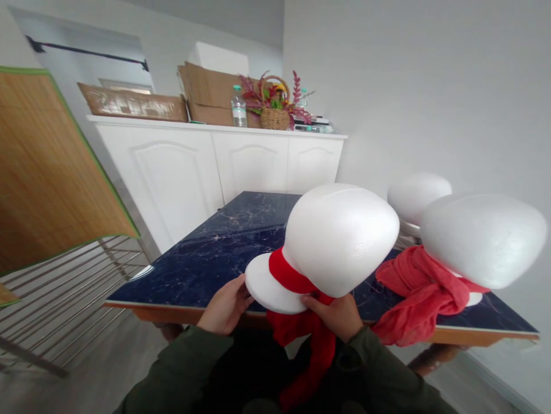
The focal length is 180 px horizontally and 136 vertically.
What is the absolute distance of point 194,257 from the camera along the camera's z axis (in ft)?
1.634

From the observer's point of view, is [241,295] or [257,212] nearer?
[241,295]

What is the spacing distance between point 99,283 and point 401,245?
1.737m

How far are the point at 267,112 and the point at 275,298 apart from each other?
1012 mm

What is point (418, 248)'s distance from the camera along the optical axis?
38.3 centimetres

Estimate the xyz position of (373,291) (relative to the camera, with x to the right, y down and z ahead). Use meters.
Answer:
(0.219, 0.249, 0.368)

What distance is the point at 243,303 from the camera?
339 millimetres

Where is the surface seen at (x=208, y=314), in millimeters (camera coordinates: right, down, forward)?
(-100, 218, 282)

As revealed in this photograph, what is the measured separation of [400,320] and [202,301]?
1.243 ft

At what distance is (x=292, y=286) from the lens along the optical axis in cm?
29.7

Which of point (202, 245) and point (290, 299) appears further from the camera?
point (202, 245)

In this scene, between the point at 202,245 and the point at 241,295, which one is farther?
the point at 202,245

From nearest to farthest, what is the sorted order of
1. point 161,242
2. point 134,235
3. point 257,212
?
point 257,212
point 134,235
point 161,242

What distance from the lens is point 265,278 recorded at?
303mm

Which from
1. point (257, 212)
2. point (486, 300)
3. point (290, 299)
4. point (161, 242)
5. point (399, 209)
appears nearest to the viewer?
point (290, 299)

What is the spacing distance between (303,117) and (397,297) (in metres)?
1.165

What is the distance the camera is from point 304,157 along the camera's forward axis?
111.4 cm

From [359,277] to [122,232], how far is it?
118.8cm

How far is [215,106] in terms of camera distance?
949 millimetres

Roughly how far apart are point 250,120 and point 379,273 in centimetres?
112.9

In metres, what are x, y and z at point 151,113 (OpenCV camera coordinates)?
(-0.481, -0.484, 0.806)

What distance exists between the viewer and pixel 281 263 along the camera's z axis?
32.0 centimetres

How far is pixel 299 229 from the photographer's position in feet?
0.903
